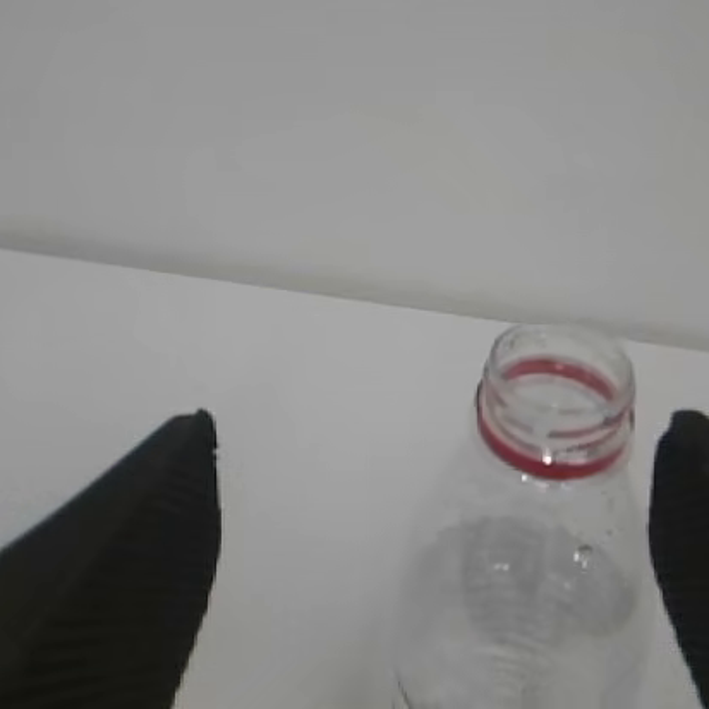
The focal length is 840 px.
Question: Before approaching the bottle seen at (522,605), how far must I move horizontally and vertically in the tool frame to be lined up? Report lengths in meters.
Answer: right by 0.021; down by 0.077

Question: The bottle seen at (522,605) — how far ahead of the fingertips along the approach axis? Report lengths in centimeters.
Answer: 4.3

